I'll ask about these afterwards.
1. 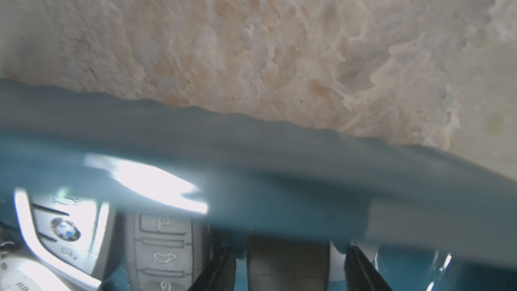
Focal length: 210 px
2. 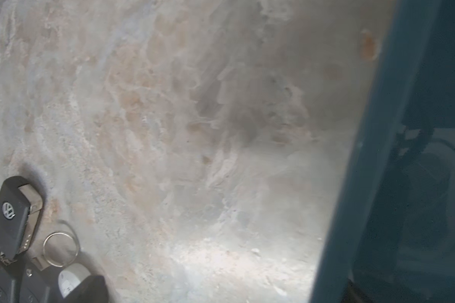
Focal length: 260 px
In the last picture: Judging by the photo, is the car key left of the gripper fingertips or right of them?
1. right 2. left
2.
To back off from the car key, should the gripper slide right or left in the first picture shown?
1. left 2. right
2.
